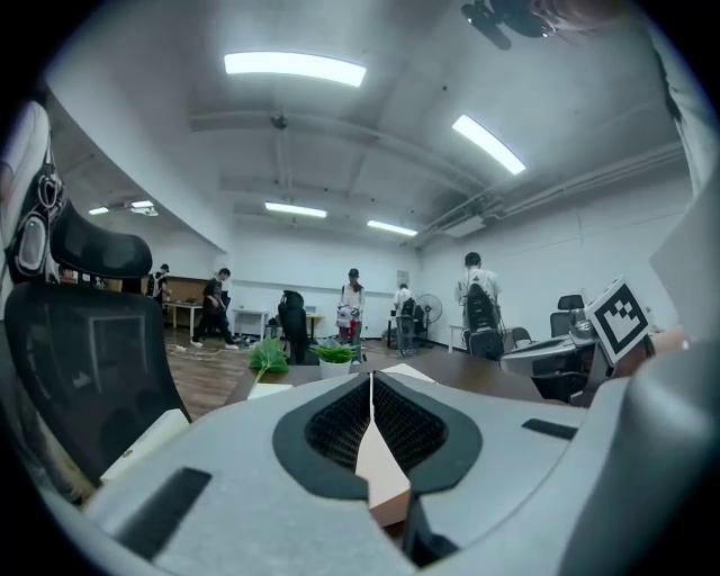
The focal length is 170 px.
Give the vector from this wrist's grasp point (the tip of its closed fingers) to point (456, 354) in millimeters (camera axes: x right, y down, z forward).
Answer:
(564, 374, 868)

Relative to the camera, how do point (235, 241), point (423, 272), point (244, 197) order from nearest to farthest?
point (244, 197) → point (235, 241) → point (423, 272)

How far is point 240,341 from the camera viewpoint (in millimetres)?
3136

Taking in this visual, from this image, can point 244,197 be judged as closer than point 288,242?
Yes

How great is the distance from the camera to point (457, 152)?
2.161 meters

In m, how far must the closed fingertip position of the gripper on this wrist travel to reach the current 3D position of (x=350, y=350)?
0.438

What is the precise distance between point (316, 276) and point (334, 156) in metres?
2.904

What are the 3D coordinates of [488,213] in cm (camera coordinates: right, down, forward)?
(227.8, -140.6, 263.4)

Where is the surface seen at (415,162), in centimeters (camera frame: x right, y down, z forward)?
(79.5, -204.8, 234.6)

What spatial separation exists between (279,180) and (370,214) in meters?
2.112

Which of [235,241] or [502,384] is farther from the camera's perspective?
[235,241]

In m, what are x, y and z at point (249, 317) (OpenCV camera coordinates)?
(-3.043, 0.767, 3.877)

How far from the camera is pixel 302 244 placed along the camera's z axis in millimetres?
4377

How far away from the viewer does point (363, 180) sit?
3.033m

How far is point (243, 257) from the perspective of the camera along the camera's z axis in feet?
12.765

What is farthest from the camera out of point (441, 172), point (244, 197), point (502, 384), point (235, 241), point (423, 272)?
point (423, 272)

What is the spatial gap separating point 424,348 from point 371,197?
389.7cm

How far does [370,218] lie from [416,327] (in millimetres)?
3275

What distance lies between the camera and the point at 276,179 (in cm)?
289.9

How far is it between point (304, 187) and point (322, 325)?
3.435 metres

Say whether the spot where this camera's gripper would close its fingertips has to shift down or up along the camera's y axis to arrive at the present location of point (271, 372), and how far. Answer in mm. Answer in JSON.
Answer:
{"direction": "down", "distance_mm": 262}

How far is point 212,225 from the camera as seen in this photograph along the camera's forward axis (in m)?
2.716

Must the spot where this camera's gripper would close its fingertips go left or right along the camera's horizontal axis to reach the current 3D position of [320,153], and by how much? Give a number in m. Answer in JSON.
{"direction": "left", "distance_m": 0.793}

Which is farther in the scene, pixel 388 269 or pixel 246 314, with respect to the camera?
pixel 388 269

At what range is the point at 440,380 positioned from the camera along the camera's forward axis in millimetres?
586

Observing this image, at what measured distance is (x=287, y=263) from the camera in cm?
425.5

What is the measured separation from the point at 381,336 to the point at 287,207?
4.158 metres
